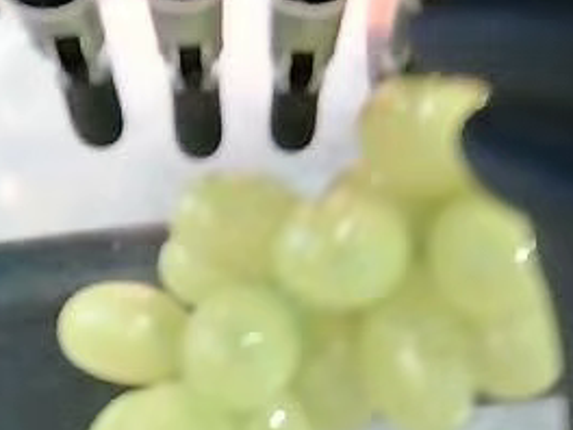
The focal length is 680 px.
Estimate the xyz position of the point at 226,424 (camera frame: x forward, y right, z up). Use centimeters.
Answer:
(12.6, -1.1, -4.0)

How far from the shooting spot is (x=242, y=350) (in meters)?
0.12

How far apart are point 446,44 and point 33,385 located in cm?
14.2

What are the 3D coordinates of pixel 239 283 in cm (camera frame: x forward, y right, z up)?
(13.0, -0.9, -1.3)

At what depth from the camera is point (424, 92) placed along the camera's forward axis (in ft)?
0.46

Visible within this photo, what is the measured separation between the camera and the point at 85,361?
0.14 m

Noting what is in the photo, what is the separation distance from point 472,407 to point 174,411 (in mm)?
60

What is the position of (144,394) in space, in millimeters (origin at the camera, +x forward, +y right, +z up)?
(127, -27, -35)

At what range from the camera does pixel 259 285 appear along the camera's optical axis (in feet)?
0.42

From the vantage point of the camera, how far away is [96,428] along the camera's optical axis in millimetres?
127

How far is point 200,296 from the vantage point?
133mm

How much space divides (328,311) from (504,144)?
0.07 m

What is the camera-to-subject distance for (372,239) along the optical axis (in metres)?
0.13

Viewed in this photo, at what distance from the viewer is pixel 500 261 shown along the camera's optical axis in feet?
0.42

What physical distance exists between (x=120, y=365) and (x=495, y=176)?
95 millimetres

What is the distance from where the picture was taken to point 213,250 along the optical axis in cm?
13.4
